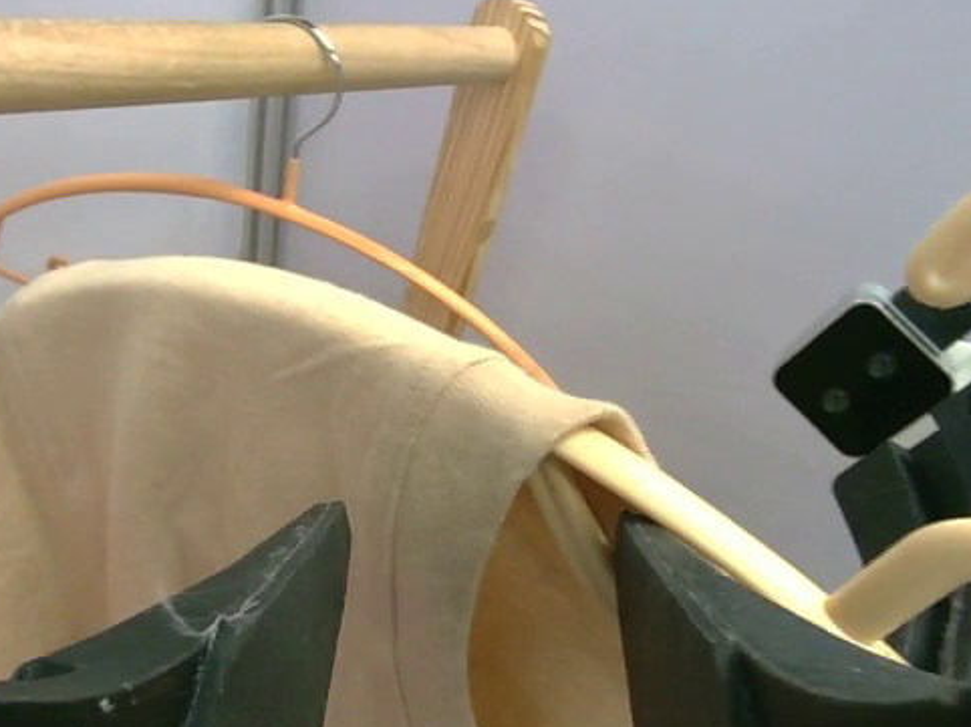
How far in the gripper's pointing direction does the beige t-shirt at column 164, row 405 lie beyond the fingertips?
Close to 4.2 cm.
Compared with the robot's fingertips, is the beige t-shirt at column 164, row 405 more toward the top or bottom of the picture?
The beige t-shirt at column 164, row 405 is closer to the top edge than the robot's fingertips.
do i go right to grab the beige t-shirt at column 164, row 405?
no
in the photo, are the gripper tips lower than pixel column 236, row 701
No.
